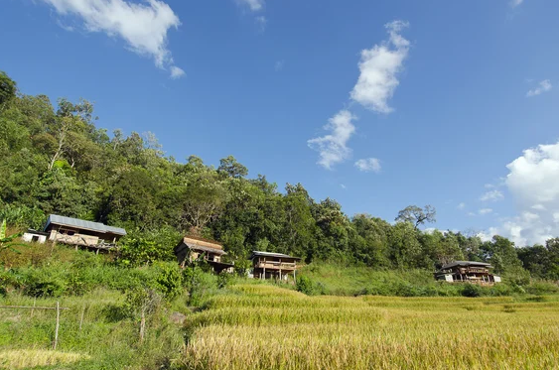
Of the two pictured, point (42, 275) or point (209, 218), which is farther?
point (209, 218)

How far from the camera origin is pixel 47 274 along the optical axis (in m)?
16.7

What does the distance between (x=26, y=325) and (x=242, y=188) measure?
4224 cm

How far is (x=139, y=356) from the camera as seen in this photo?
9456mm

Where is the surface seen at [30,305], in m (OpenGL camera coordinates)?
(-12.16, -5.89, -14.05)

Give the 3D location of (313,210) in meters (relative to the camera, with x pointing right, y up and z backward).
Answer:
(7.26, -5.58, -60.14)

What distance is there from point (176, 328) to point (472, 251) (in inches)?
3271

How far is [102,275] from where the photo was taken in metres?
20.4

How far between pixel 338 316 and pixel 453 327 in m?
5.61

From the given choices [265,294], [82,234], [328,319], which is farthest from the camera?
[82,234]

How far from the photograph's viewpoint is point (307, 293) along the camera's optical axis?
3200 cm

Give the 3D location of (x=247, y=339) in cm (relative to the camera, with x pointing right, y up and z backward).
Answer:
(-75, -372, -675)

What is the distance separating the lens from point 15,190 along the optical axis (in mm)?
34661

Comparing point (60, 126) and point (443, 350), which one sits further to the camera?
point (60, 126)

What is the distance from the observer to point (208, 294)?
21228mm

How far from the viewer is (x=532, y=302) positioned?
101 feet

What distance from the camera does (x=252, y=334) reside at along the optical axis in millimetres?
7789

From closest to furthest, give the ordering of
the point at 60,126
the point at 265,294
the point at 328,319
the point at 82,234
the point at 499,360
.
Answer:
the point at 499,360 < the point at 328,319 < the point at 265,294 < the point at 82,234 < the point at 60,126

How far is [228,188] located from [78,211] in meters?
23.0

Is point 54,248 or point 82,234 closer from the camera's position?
point 54,248

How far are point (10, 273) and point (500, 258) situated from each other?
81685 mm

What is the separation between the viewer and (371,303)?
2760cm

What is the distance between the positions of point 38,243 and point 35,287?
34.7 feet
